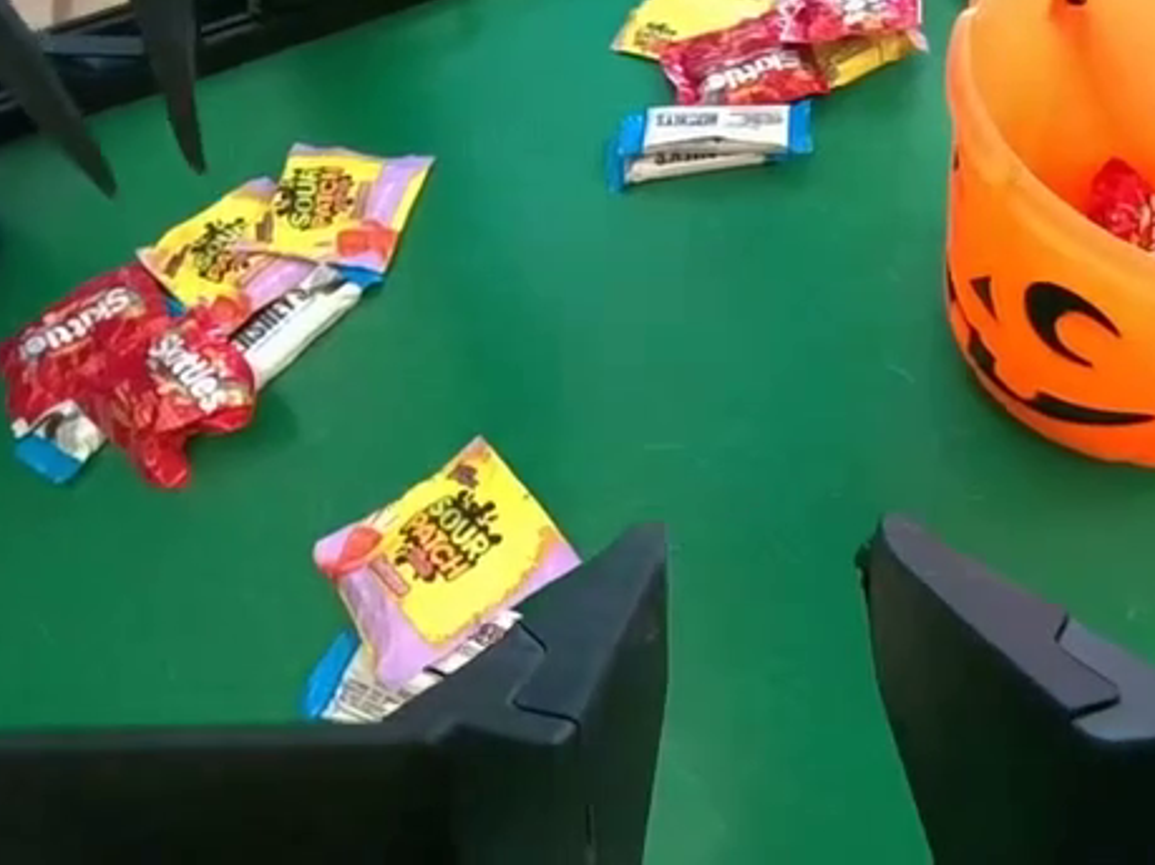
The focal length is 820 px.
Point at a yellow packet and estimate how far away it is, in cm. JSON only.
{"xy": [459, 549], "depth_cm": 31.9}
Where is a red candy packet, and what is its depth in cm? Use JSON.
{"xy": [730, 64], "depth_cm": 43.1}
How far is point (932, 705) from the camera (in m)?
0.082
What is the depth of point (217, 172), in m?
0.453
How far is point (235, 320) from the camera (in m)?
0.391
